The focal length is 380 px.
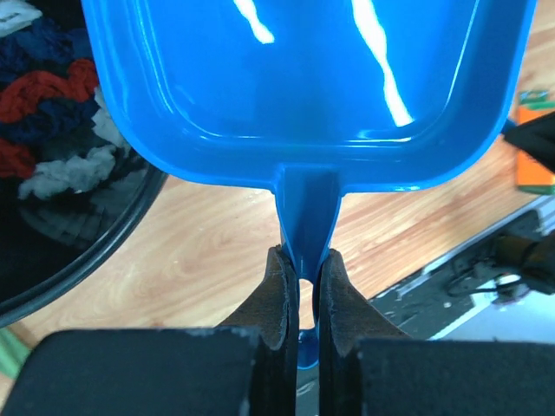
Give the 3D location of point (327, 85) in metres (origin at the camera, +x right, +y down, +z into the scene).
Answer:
(0.017, -0.040, 0.122)

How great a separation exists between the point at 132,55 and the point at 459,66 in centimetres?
10.2

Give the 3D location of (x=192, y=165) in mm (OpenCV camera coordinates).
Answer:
(-26, -13, 122)

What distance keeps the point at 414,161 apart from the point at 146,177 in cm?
11.4

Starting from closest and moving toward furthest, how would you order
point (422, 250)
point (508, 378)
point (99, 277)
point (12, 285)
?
point (508, 378) → point (12, 285) → point (99, 277) → point (422, 250)

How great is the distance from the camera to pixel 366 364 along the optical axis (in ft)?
0.105

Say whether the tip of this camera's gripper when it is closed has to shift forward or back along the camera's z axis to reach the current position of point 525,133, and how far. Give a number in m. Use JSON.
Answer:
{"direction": "forward", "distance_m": 0.211}

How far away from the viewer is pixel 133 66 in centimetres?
12.0

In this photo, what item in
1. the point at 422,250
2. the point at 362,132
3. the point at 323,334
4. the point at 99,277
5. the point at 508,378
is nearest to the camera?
the point at 508,378

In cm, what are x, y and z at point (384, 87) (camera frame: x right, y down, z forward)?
(3.5, -4.0, 12.0)

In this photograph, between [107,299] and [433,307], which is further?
[433,307]

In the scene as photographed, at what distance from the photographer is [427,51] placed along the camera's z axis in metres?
0.114

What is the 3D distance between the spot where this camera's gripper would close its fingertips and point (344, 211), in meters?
0.361

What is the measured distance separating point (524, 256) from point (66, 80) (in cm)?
61.2

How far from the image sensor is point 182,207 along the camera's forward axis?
440mm

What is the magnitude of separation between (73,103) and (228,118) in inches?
12.35

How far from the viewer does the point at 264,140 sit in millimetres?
132

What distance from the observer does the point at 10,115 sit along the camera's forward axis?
357 millimetres

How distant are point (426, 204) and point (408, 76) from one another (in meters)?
0.462

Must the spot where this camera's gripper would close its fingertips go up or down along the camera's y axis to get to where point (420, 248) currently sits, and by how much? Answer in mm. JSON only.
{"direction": "down", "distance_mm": 42}

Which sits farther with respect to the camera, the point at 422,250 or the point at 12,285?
the point at 422,250

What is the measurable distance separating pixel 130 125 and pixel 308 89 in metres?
0.056

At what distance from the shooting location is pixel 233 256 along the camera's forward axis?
1.529 ft

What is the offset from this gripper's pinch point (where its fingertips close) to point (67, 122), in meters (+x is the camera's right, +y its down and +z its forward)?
(-0.213, -0.100, 0.228)

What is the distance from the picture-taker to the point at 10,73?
36.2cm

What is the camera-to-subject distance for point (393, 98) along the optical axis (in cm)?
12.1

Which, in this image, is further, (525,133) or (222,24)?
(525,133)
